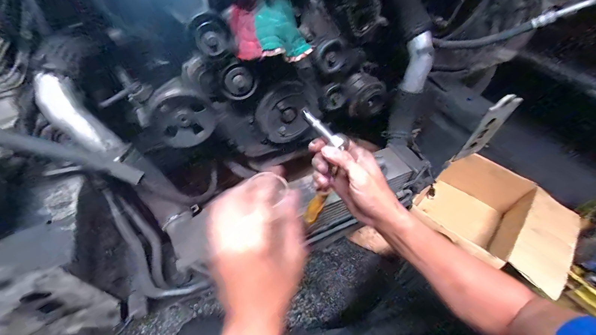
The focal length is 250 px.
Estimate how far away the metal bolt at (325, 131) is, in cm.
35.6
